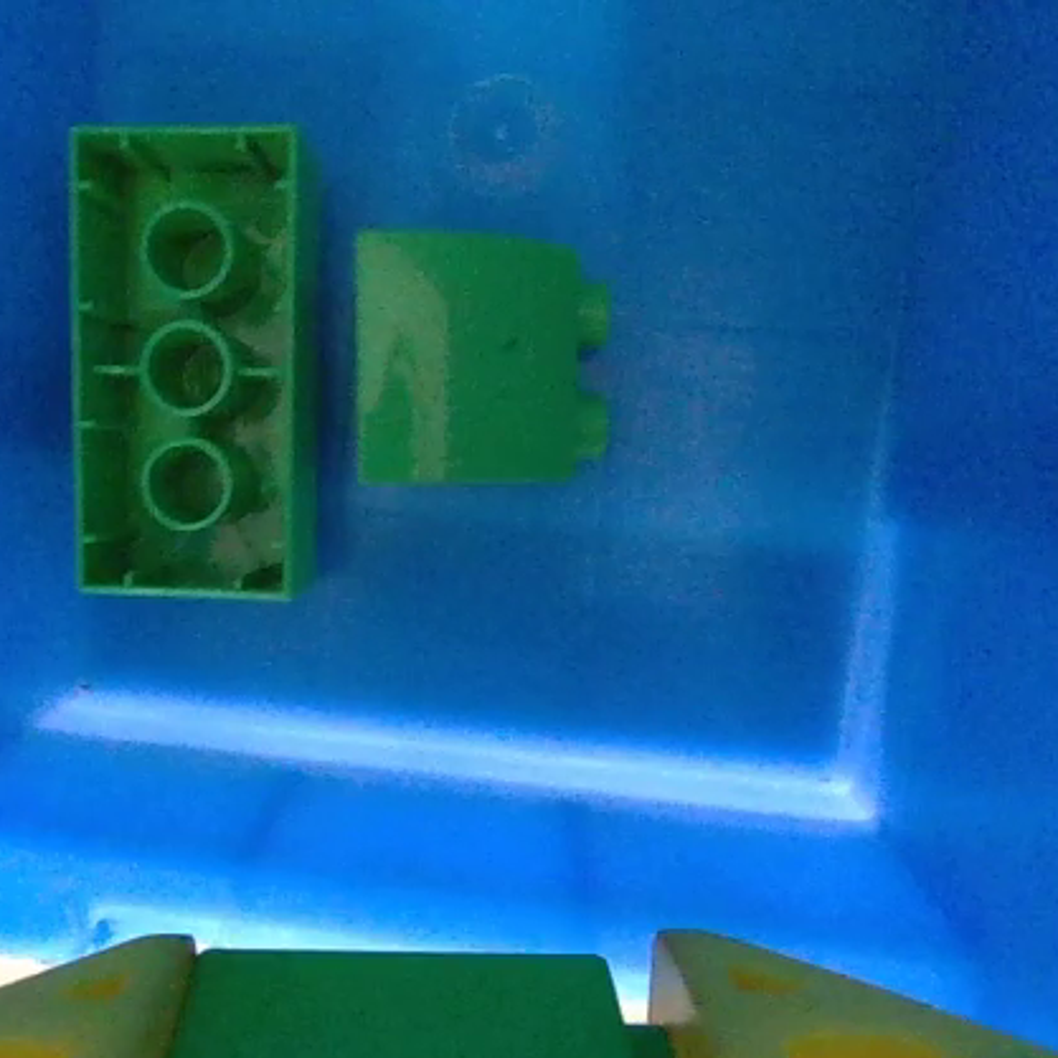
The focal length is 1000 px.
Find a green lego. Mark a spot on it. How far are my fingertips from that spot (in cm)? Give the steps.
Where the fingertips would meet: at (421, 988), depth ≈ 9.3 cm
Green lego: at (191, 216), depth ≈ 13.8 cm
Forward = object depth - fingertip depth = 13.8 - 9.3 = 4.5 cm
Right of the fingertips ≈ -3.1 cm
Down from the fingertips ≈ -9.1 cm
Total distance = √(forward² + right² + down²) = √(4.5² + (-3.1)² + (-9.1)²) = 10.6 cm
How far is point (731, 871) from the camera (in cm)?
12.8
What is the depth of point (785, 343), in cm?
15.0
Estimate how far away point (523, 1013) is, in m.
0.082
